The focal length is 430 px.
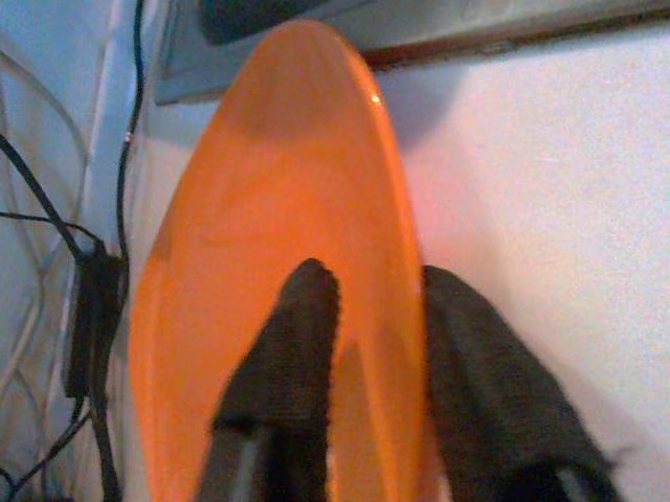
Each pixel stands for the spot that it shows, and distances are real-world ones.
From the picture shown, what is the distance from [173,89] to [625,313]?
0.33 m

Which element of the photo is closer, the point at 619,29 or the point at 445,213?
the point at 619,29

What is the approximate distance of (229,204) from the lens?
212 millimetres

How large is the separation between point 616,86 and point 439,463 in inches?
3.10

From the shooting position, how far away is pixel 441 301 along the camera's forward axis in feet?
0.27

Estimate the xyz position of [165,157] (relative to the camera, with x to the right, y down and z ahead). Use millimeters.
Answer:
(-131, -74, 320)

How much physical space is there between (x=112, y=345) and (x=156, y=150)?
179 mm

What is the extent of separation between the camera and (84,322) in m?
0.38

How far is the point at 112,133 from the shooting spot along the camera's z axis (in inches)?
15.60

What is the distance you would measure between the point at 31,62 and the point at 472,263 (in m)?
0.42

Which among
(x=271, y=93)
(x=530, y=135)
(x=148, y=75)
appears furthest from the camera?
(x=148, y=75)

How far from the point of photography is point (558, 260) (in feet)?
0.28

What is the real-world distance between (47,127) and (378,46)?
373 millimetres

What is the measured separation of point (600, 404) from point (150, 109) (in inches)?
15.39

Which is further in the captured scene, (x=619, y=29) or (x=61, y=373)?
(x=61, y=373)

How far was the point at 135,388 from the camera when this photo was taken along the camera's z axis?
0.852 ft

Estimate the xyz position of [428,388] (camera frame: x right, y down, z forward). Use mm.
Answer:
(17, 26, 80)

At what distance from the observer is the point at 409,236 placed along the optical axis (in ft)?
0.33

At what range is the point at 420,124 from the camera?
11.3 cm

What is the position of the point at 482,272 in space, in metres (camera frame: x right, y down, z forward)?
(0.033, 0.004, 0.097)

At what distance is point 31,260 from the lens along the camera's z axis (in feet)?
1.27

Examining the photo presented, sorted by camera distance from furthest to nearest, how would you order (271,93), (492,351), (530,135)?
(271,93), (530,135), (492,351)

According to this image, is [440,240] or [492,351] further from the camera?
[440,240]
